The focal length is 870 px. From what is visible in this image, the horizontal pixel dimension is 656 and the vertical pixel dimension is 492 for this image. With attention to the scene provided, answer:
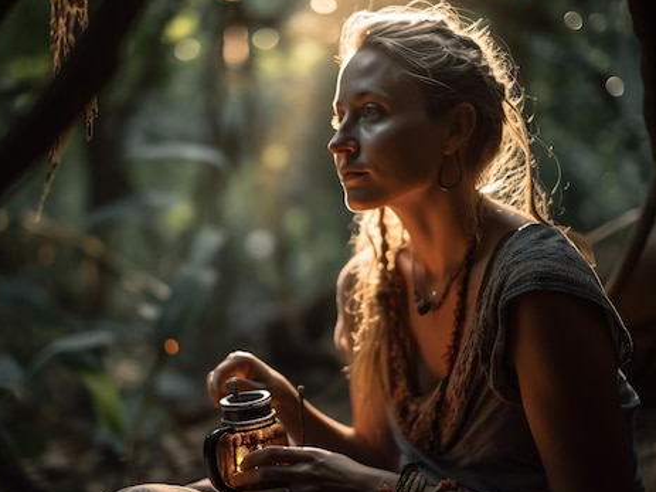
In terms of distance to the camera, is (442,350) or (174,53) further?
(174,53)

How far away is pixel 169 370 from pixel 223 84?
1.31 m

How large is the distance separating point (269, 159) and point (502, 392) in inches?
134

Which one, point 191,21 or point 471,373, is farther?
point 191,21

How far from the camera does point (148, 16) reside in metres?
4.04

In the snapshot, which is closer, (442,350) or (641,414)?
(442,350)

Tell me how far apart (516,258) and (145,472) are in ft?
7.31

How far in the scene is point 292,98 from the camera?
481 cm

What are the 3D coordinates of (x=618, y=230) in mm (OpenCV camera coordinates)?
(872, -46, 2646)

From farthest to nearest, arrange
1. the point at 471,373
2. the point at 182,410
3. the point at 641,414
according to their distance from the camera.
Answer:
the point at 182,410 → the point at 641,414 → the point at 471,373

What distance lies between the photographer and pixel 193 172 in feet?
20.9

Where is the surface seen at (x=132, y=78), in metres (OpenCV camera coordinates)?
(-0.95, -0.81, 4.19)

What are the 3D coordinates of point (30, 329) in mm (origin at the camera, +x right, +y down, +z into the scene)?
(-1448, 407, 4167)

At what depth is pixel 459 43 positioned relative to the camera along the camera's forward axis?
1514 millimetres

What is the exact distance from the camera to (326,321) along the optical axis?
158 inches

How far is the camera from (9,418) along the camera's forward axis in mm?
3667

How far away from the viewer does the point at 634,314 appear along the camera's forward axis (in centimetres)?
242

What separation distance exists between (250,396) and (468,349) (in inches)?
14.0

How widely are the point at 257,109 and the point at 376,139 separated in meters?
3.52

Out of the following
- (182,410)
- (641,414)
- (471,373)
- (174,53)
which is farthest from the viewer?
(174,53)

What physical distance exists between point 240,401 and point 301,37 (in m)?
2.90

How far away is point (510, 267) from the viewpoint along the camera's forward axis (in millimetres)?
1318

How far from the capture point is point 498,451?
54.0 inches
